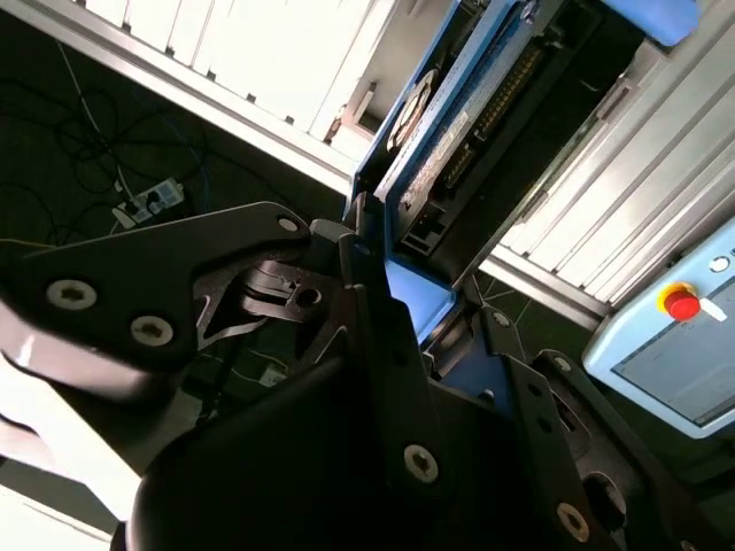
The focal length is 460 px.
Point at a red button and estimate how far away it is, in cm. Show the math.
Pixel: (682, 307)
Edge pixels: (671, 294), (693, 316)
Apparent span = √((693 − 671)² + (316 − 294)²) = 31 px
Physical span ≈ 3.0 cm
Distance from the camera = focal length × physical span / apparent span = 460 × 3.0 / 31 = 44.5 cm
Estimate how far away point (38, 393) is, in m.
0.066
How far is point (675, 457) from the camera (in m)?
1.829
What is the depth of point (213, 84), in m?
0.416
